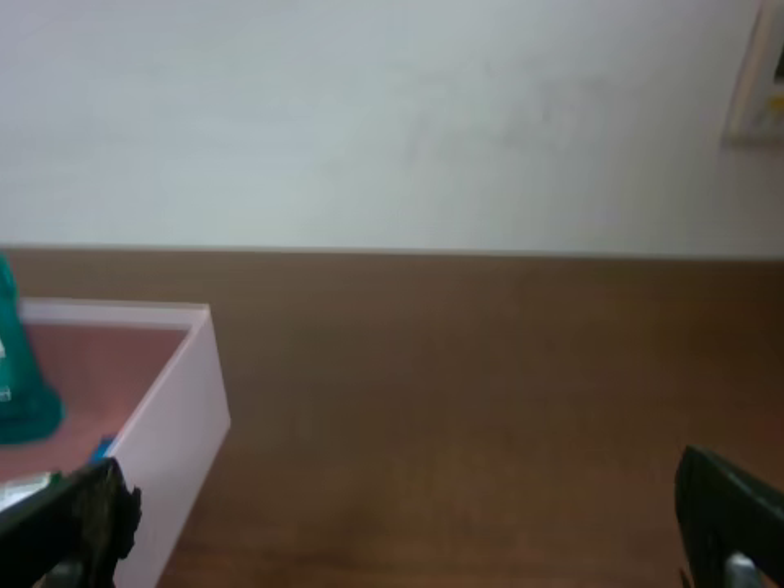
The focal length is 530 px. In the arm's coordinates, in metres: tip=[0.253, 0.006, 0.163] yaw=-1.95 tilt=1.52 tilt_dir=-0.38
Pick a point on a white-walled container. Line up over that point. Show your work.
White-walled container: at (182, 417)
Where the gripper would land: below the image
Gap right in the image: about -0.108 m
Gap up in the image: about 0.153 m
Image right, in the arm's axes = (cos(yaw), sin(yaw)) = (cos(-1.95), sin(-1.95)) = (-0.370, -0.929)
Image up, in the arm's axes = (-sin(yaw), cos(yaw)) = (0.929, -0.370)
Move = gap right * image right + gap up * image up = -0.108 * (-0.370, -0.929) + 0.153 * (0.929, -0.370) = (0.182, 0.044) m
Goal = tip + move = (0.253, 0.006) + (0.182, 0.044) = (0.435, 0.050) m
Distance to move = sqrt(0.182^2 + 0.044^2) = 0.187 m
Already lined up (within 0.02 m)? 0.187 >= 0.02, so no
